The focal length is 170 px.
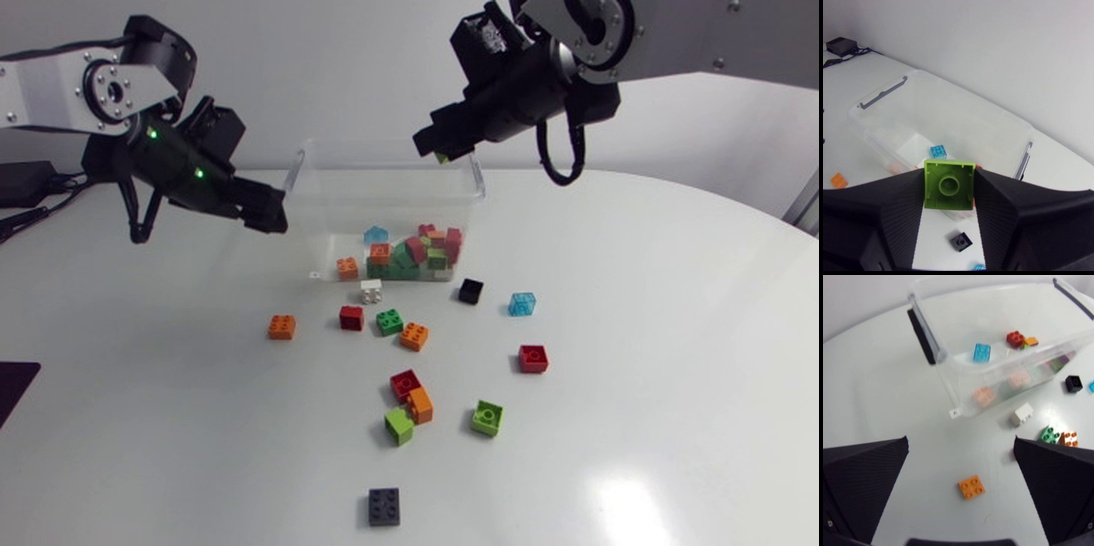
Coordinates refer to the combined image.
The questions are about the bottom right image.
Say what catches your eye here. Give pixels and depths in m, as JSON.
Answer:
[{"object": "blue brick", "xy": [982, 353], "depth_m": 0.321}, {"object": "container", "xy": [946, 358], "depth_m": 0.136}, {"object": "red brick", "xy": [1014, 338], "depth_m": 0.344}, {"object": "orange brick", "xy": [971, 488], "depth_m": 0.237}]

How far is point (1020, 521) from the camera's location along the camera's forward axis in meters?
0.231

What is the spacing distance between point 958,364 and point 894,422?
0.210 m

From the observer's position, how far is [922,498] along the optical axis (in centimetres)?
24.9

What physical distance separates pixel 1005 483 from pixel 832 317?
1.960 ft

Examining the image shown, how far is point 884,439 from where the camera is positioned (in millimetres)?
285

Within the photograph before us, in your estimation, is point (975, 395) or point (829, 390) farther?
point (829, 390)

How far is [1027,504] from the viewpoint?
0.241 meters

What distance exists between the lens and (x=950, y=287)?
0.682 feet

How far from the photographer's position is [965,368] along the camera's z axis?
12.8cm

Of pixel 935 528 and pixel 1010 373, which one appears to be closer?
pixel 1010 373

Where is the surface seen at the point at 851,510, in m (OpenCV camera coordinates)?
(-0.041, 0.040, 0.048)

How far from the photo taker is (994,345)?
35.9 centimetres

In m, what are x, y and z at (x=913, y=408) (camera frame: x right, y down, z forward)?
(-0.082, -0.003, 0.306)

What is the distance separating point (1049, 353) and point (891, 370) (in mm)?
304

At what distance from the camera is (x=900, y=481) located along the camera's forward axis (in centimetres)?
25.8

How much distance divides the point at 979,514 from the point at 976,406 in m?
0.176

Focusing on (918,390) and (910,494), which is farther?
(918,390)
